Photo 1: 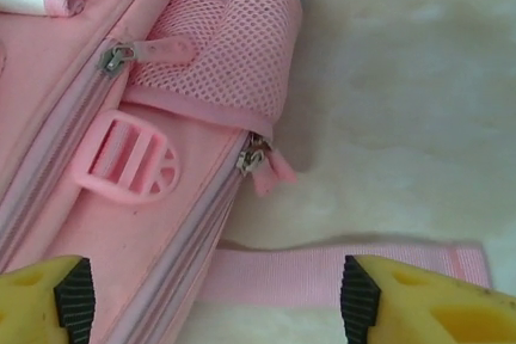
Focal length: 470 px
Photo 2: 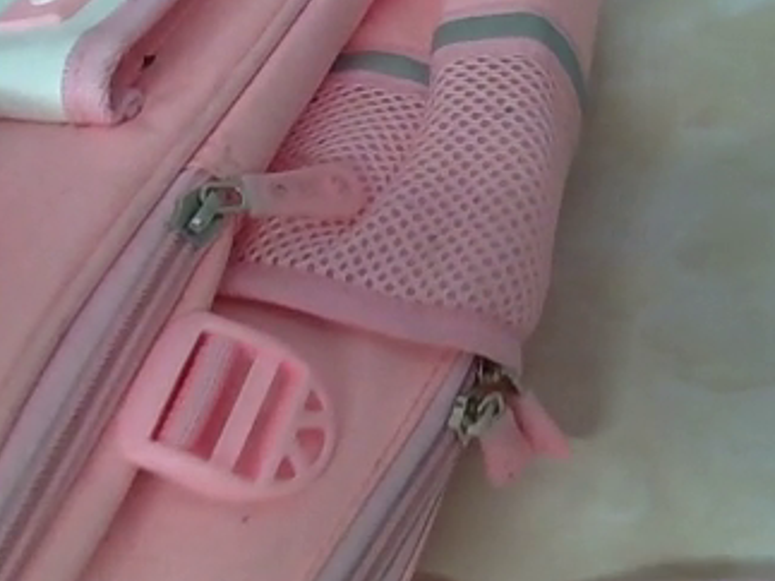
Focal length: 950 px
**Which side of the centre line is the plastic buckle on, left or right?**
left

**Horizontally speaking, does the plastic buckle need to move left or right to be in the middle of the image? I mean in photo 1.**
right

